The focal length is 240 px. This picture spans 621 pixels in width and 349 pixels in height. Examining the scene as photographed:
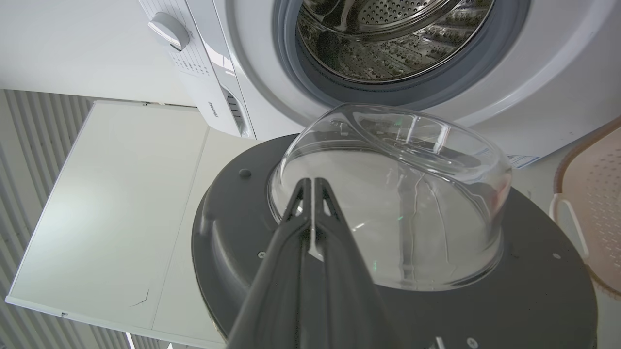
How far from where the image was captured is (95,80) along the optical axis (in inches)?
50.71

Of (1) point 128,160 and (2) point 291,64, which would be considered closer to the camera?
(2) point 291,64

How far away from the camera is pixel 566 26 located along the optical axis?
0.938ft

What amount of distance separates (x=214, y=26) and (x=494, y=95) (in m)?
0.475

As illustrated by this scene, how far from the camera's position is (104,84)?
4.299ft

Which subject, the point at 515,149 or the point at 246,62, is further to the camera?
the point at 515,149

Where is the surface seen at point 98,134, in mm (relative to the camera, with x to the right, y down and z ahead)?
(-1279, -234, 1423)

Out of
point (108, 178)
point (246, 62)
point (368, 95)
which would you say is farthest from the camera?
point (108, 178)

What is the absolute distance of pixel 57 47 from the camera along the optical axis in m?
1.088

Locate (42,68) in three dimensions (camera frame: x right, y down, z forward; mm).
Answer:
(-1459, -573, 1229)

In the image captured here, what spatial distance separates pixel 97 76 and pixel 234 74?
4.456 feet

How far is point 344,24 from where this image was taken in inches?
28.10

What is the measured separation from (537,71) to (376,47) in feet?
1.455

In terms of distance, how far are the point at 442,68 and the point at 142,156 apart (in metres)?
1.542

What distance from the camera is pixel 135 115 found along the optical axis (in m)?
1.466

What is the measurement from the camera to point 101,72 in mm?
1231

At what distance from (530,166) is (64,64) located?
6.653 feet

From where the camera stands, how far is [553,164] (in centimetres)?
55.1

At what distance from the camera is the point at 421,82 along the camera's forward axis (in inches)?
18.74

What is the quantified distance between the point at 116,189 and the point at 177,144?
1.313ft

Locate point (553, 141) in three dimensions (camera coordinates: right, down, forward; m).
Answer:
(0.527, -0.066, 0.493)

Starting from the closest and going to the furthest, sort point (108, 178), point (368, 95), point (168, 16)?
point (168, 16) < point (368, 95) < point (108, 178)

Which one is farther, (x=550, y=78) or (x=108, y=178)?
(x=108, y=178)
